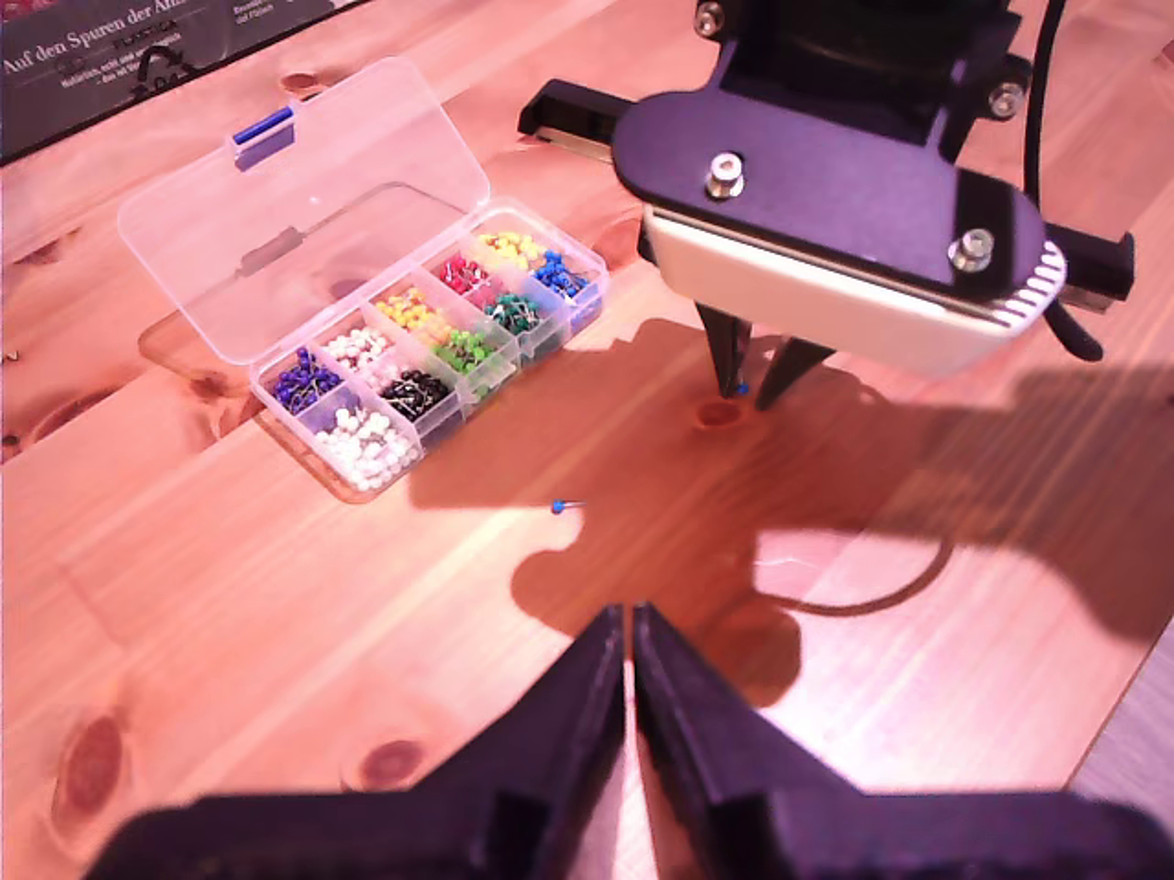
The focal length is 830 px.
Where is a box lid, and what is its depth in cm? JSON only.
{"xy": [259, 237], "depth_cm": 33.6}
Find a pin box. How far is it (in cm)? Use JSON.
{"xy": [332, 209], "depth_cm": 36.0}
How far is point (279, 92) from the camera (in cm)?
40.8
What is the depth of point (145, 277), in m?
0.34
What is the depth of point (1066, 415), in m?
0.30
